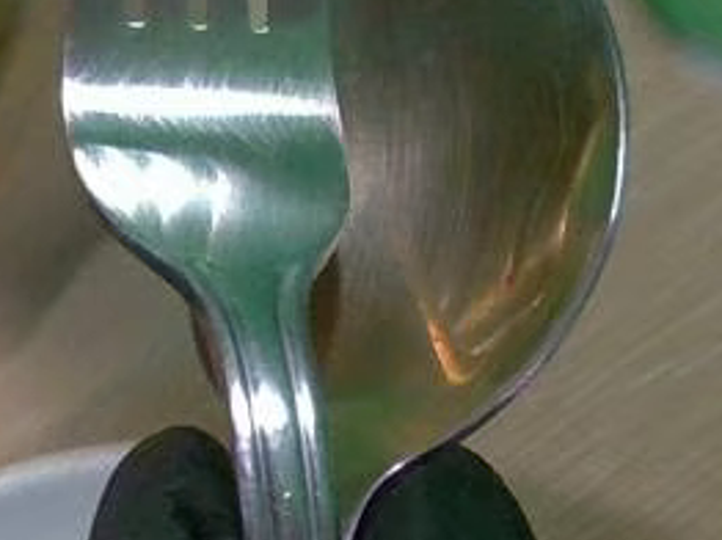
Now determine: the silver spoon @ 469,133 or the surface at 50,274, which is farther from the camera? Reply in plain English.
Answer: The surface at 50,274 is the farther one.
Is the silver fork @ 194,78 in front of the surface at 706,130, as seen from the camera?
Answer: yes
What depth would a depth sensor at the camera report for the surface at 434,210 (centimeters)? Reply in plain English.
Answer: 11.5 cm from the camera.
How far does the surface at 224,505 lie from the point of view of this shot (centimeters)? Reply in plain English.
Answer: The depth is 8.5 cm.
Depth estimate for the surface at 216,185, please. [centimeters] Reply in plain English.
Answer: 10.9 cm.
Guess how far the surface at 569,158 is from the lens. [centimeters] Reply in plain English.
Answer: 11.7 cm or so.
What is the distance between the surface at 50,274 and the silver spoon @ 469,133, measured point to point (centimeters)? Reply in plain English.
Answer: That's roughly 19.8 cm.
